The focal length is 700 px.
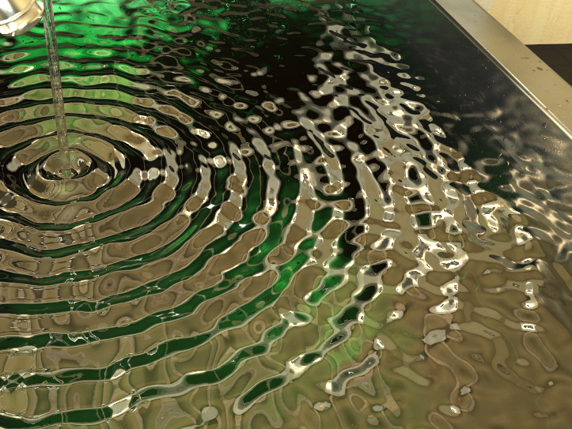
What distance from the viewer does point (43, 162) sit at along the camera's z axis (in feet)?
3.33

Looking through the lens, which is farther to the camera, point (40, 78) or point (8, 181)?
point (40, 78)

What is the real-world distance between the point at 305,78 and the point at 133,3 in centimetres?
45

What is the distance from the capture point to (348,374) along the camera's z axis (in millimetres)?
780

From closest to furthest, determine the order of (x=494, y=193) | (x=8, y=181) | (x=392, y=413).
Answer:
(x=392, y=413), (x=8, y=181), (x=494, y=193)

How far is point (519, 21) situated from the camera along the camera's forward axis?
3.00 m

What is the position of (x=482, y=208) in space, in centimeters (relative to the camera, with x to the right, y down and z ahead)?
(30, -1, 104)

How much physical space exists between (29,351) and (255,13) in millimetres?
969

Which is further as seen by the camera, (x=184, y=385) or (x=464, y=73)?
(x=464, y=73)

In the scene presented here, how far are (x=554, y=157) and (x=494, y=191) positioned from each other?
0.33 feet

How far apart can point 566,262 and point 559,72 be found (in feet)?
7.21

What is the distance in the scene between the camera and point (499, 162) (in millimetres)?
1141

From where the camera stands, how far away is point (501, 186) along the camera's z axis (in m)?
1.09

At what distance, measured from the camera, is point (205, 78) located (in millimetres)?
1271

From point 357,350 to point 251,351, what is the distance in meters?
0.12

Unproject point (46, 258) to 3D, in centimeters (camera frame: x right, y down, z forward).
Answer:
(-29, 5, 87)

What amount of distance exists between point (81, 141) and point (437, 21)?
0.72 meters

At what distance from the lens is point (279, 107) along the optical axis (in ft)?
3.96

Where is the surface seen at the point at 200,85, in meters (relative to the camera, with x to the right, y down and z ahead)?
(-0.15, -0.23, 1.24)

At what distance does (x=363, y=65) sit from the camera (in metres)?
1.36

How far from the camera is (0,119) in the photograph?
1.10 metres

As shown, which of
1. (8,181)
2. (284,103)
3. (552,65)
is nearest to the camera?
(8,181)

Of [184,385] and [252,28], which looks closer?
[184,385]
